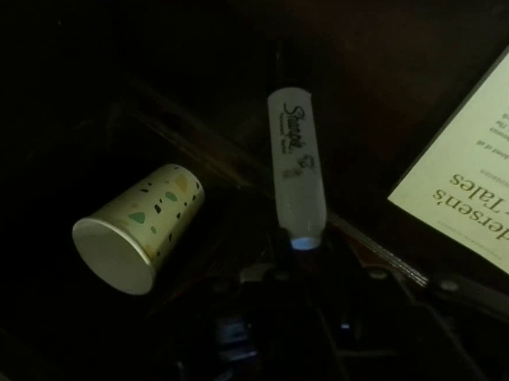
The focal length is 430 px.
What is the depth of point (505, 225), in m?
0.289
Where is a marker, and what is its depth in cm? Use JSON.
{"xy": [296, 168], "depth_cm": 17.2}
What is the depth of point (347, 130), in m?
0.325
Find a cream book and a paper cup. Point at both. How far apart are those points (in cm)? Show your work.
Cream book: at (502, 168), depth: about 26.9 cm
Paper cup: at (141, 226), depth: about 35.3 cm
Difference in the image plane: about 24.8 cm
Depth difference = 35.3 - 26.9 = 8.4 cm
Straight-line distance = sqrt(difference in the image plane^2 + depth difference^2) = sqrt(24.8^2 + 8.4^2) = 26.2 cm
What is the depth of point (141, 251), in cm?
34.2
